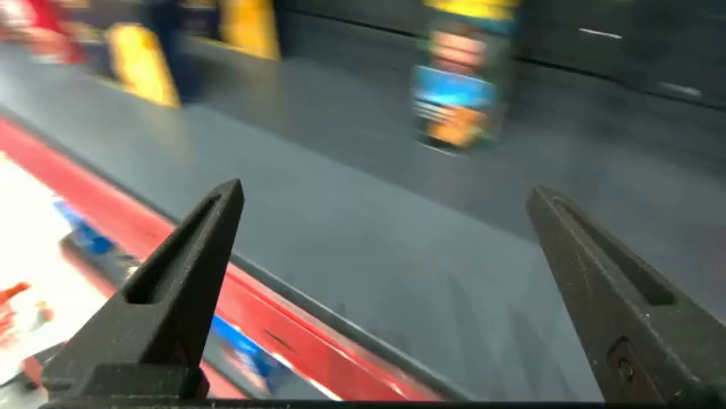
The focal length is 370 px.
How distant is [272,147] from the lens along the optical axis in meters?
0.359

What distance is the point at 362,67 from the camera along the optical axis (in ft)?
1.517

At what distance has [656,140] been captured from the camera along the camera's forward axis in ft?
1.138

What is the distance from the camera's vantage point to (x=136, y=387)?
0.198 feet

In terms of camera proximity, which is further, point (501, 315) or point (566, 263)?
point (501, 315)

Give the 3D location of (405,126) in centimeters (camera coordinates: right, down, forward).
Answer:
(4.5, -8.0, 39.4)

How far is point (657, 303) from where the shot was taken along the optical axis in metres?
0.079

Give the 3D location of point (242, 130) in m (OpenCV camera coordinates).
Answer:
(-0.122, -0.074, 0.378)

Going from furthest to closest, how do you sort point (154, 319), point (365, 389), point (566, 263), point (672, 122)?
point (672, 122) > point (365, 389) > point (566, 263) > point (154, 319)

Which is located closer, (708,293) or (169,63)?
(708,293)

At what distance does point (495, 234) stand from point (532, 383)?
0.363 ft

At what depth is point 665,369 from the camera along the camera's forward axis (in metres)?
0.068

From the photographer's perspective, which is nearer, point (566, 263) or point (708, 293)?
point (566, 263)

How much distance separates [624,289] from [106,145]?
411mm

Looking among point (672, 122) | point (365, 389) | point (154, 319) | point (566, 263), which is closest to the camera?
point (154, 319)

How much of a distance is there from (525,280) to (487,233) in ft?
0.149

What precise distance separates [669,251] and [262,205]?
1.032 ft

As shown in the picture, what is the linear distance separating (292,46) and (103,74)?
227 mm

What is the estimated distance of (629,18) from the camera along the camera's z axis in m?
0.304

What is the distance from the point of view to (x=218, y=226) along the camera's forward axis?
0.102 metres

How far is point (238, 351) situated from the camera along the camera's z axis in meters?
0.536

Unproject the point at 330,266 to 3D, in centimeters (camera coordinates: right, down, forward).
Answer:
(-2.2, 4.4, 26.0)

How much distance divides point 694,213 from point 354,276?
293mm
